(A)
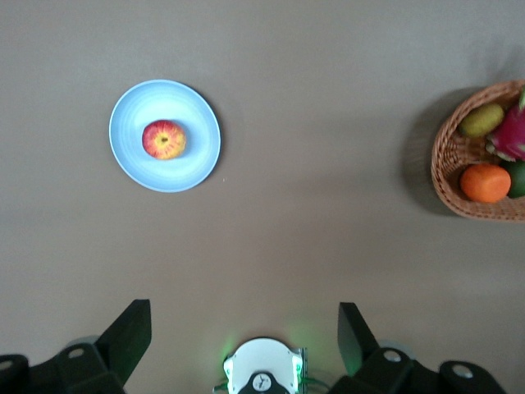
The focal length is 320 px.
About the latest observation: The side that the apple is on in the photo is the left.
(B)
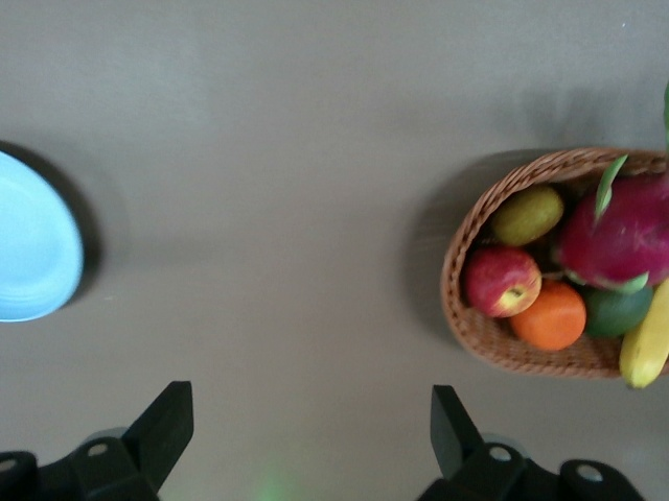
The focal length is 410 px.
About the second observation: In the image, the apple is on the right.
